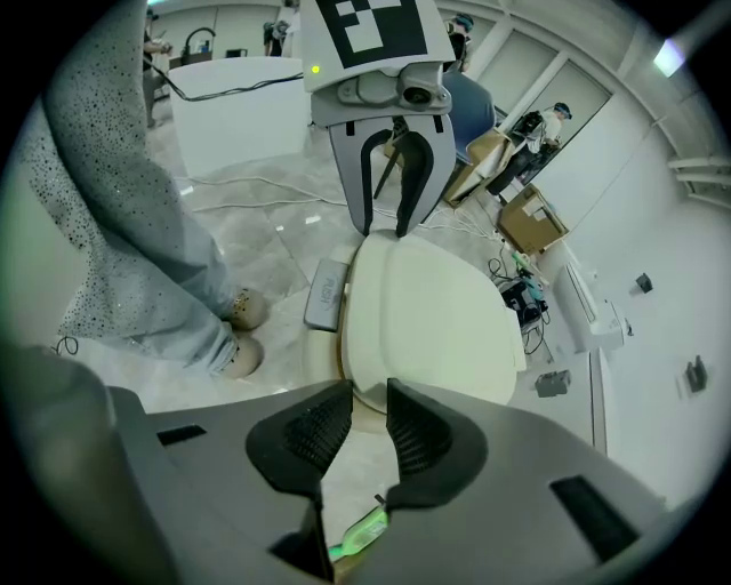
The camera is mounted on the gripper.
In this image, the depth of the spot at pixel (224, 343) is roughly 343 mm.
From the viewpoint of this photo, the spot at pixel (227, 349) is 353 mm away.
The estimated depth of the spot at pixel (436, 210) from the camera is 1147 mm.
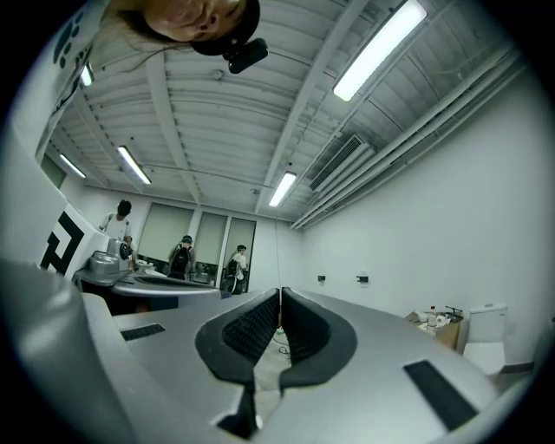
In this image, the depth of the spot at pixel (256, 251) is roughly 3829 mm.
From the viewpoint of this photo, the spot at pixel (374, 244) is 1855 mm away.
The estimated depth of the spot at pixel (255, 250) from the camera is 3840 mm.
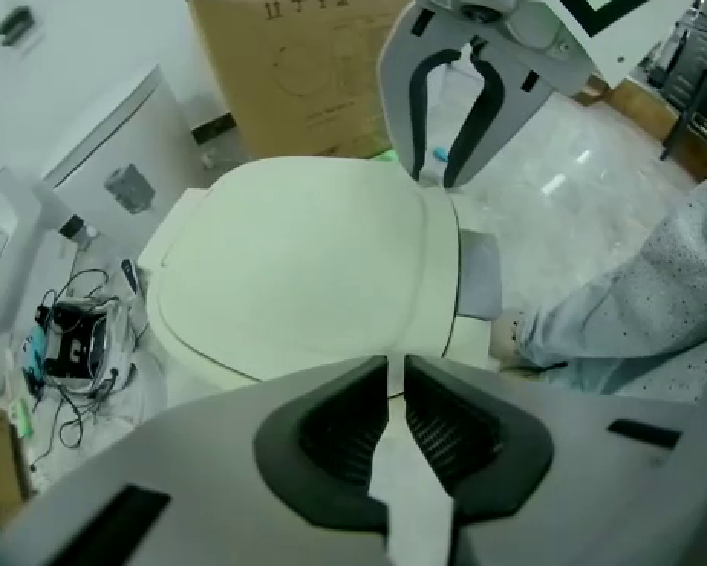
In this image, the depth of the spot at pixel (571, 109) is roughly 823 mm.
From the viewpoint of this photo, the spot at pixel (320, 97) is 499 mm away.
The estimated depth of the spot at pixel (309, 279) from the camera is 158 mm.
